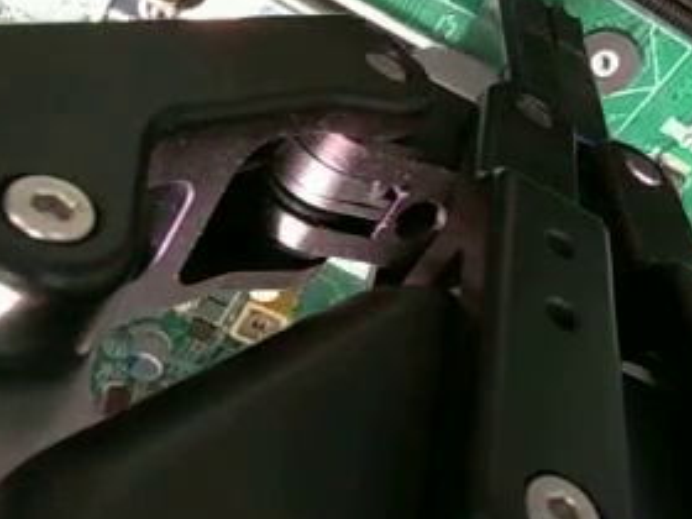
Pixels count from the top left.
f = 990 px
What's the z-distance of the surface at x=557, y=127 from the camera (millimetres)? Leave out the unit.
126
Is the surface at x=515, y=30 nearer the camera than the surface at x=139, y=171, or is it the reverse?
surface at x=139, y=171
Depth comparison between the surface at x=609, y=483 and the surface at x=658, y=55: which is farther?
surface at x=658, y=55
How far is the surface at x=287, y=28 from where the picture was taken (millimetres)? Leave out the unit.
115
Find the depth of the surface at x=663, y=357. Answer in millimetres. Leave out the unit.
102
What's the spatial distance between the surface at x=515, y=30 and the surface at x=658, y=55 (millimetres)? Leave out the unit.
28
